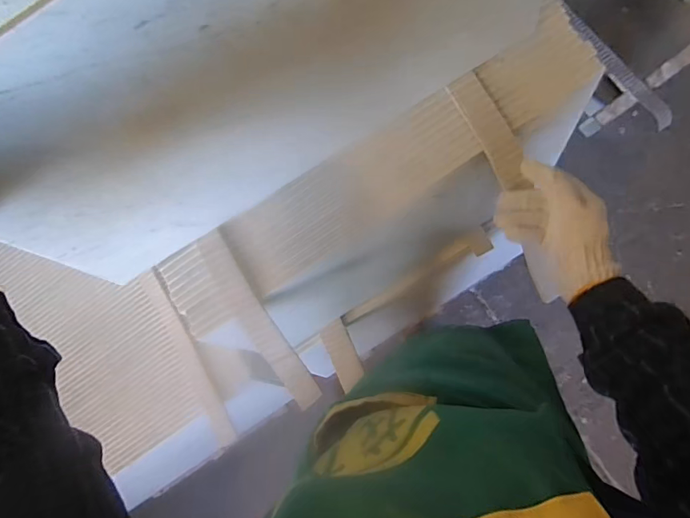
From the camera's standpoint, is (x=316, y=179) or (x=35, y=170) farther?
(x=316, y=179)

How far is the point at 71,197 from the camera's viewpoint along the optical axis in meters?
0.389

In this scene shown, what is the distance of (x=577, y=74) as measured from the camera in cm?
53.0

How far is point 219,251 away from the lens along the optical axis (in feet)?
1.773

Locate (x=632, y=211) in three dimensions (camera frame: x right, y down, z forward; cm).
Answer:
(81.2, -13.6, 125.5)

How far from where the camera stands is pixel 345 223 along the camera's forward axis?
561 millimetres

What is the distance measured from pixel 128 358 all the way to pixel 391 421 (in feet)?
2.333

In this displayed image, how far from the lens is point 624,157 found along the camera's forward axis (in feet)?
4.070

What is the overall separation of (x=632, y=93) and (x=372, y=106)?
931 mm

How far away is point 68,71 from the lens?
0.289m

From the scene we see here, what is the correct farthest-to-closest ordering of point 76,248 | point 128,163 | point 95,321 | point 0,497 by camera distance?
1. point 95,321
2. point 76,248
3. point 128,163
4. point 0,497

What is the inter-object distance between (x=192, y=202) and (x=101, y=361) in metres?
0.552

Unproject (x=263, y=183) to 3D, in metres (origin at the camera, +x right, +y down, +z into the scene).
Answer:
(-0.101, -0.093, 0.514)

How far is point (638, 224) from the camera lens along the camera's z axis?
127.1 centimetres

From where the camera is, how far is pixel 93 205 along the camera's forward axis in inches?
16.10

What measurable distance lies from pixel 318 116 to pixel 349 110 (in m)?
0.040

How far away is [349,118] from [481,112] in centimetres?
16.1

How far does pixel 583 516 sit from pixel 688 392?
20.7cm

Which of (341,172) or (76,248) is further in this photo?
(341,172)

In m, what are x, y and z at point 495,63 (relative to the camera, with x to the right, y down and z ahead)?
(0.182, -0.239, 0.529)

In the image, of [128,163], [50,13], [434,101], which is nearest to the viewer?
[50,13]

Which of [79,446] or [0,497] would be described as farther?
[79,446]

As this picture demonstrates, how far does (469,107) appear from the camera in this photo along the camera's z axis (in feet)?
1.724
